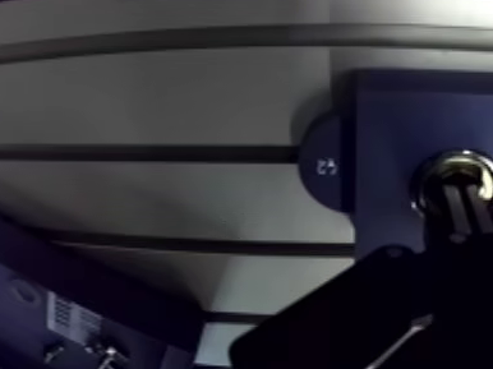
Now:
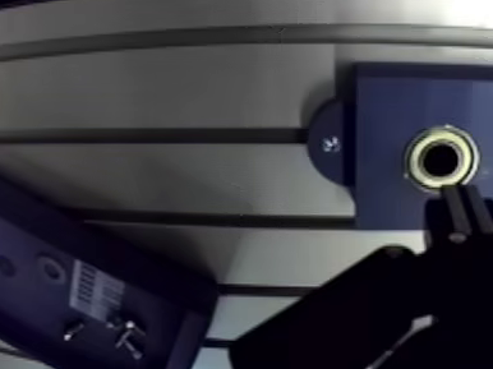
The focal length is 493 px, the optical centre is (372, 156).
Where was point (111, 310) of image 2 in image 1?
[91, 335]
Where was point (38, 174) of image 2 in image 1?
[6, 191]
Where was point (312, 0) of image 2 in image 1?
out of view
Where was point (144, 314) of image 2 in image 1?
[126, 340]
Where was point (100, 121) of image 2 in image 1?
[66, 136]
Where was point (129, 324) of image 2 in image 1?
[110, 351]
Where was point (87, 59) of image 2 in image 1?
[49, 65]
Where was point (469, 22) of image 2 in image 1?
[492, 22]
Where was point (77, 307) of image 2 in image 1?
[55, 329]
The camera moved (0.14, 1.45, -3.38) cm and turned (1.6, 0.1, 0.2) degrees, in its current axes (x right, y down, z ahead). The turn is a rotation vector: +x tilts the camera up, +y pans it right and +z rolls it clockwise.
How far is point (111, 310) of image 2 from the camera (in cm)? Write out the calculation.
Same point in image 1: (91, 335)
Lens distortion: too large to triangulate
Estimated depth ~ 27.5 cm
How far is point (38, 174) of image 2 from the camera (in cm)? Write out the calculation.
Same point in image 1: (6, 191)
Lens distortion: too large to triangulate
Estimated depth ~ 23.8 cm
